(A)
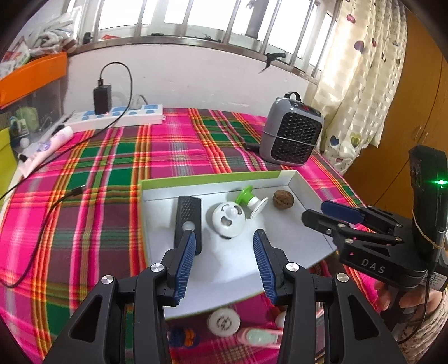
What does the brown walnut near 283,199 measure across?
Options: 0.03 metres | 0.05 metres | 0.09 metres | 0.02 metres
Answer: 0.03 metres
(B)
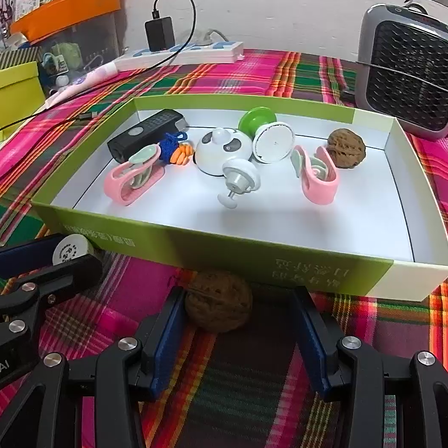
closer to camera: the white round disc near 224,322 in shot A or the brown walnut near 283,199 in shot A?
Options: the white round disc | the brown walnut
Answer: the white round disc
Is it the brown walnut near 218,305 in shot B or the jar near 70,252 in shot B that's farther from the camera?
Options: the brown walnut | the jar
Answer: the jar
